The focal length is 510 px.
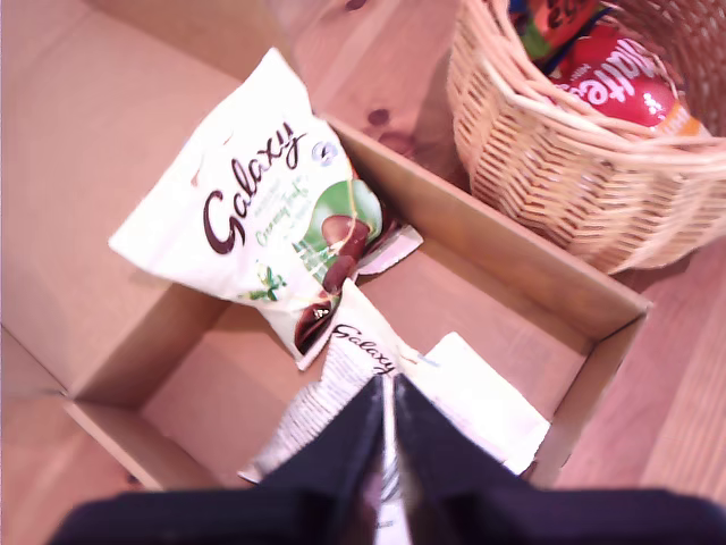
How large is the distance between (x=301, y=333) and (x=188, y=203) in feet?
0.31

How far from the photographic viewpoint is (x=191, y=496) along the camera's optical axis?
0.06 meters

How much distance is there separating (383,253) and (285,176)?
0.268 ft

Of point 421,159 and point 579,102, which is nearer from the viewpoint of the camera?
point 579,102

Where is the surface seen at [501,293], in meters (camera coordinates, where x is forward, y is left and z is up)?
(0.314, -0.080, -0.009)

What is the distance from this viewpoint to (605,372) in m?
0.26

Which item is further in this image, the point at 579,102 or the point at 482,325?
the point at 482,325

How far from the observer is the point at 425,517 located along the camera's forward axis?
0.09 metres

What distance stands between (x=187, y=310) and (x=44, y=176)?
11.9 cm

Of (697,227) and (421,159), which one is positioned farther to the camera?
(421,159)

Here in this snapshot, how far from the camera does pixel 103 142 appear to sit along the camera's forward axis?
307mm

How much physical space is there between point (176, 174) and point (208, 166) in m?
0.01

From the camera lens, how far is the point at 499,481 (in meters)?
0.08

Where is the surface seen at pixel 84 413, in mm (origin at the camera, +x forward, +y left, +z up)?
(245, 136, -64)

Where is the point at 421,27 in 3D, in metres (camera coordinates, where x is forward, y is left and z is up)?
(0.392, -0.038, 0.191)

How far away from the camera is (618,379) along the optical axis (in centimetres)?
29.5

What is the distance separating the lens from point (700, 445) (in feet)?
0.92

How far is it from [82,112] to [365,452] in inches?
12.36

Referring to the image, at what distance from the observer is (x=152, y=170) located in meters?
0.29

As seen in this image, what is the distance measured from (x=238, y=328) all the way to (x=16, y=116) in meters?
0.19

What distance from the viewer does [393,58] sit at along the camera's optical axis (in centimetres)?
38.4
